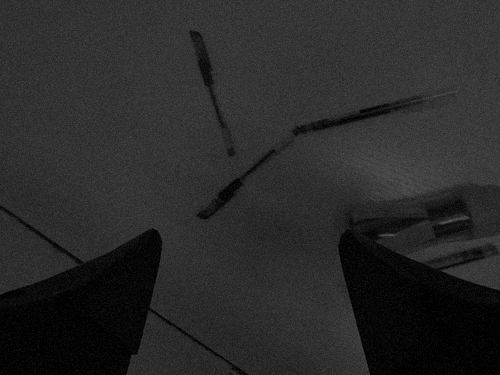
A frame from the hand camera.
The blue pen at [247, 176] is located 0.188 meters from the end effector's fingertips.
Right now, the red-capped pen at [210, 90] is 0.240 meters from the gripper tips.
